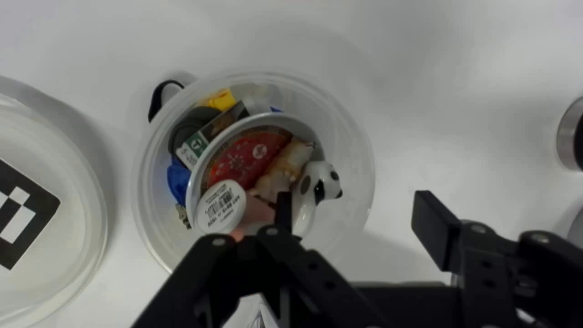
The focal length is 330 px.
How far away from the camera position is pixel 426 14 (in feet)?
0.803

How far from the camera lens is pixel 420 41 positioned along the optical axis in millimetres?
248

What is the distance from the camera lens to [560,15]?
0.913ft

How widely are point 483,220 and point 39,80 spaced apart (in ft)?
1.141

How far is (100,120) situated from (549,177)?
0.374 m

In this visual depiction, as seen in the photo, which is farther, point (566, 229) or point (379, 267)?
point (566, 229)

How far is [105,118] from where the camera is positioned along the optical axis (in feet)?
0.656

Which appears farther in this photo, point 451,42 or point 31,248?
point 451,42

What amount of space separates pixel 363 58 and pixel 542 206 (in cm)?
23.3

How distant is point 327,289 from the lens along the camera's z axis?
0.085m

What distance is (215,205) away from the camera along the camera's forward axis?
0.537 feet

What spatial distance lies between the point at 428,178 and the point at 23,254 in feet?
0.927

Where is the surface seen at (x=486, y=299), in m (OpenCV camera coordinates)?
(0.046, 0.032, 0.080)

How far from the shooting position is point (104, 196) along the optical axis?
0.685ft

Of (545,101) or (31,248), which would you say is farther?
(545,101)

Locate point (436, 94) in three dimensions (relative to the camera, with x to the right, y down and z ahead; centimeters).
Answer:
(11.1, -5.6, 26.1)

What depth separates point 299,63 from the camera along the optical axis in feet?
0.741

